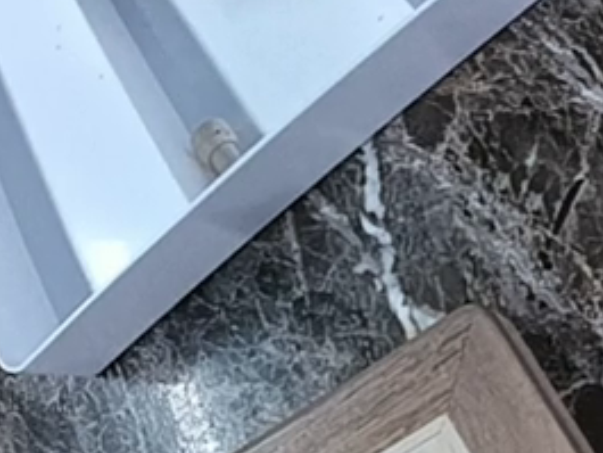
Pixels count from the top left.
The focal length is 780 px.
Depth estimate for pixel (251, 433), please. I need it in cm. Number only.
=> 23.0
How far would I have to move to get from pixel (410, 203) to pixel (299, 21) in a straight line in cm? Number only.
=> 7.4
distance from camera to pixel (410, 203) in cm? Number only.
=> 22.3
In this picture, how far from the camera is pixel (199, 333) in cm? Number only.
=> 24.5
What depth does the camera see pixel (465, 51) at in cm? Number only.
=> 22.1
